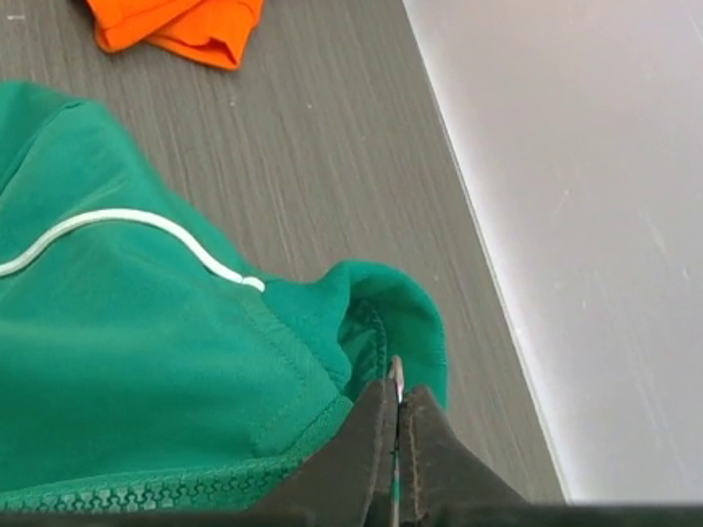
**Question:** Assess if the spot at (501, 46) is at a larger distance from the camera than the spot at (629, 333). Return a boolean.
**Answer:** True

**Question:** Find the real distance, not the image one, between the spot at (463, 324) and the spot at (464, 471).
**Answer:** Around 49.5 cm.

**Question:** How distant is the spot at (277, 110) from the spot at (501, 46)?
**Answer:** Around 23.2 cm.

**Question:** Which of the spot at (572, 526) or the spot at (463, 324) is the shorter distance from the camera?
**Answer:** The spot at (572, 526).

